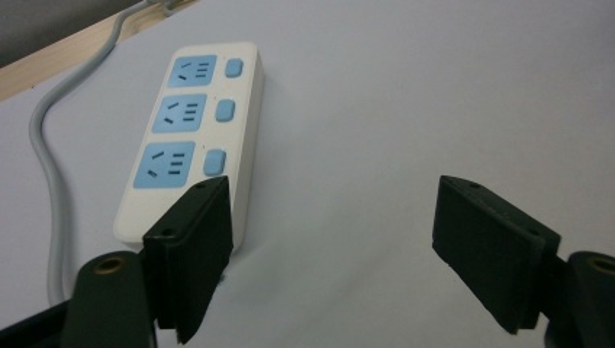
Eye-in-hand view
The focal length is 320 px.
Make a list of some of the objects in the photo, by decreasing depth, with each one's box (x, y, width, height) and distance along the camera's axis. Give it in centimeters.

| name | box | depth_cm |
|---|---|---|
| grey power cable | [29, 0, 141, 306] | 21.7 |
| white power strip | [115, 42, 149, 209] | 21.2 |

